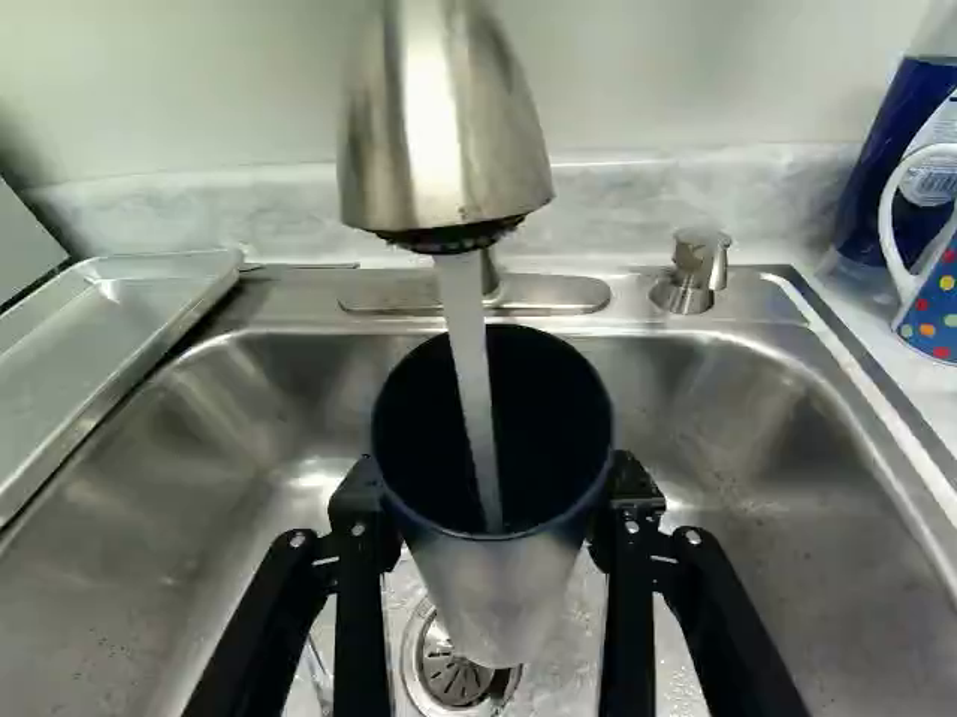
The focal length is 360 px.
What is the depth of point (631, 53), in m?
0.29
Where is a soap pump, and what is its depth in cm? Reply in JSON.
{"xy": [694, 272], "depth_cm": 28.9}
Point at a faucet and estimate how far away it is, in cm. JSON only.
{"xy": [444, 129], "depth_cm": 7.3}
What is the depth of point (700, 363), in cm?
29.8
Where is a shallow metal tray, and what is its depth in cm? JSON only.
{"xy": [127, 323], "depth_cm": 35.4}
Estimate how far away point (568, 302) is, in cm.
32.3
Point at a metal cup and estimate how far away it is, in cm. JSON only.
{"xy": [497, 586], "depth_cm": 10.9}
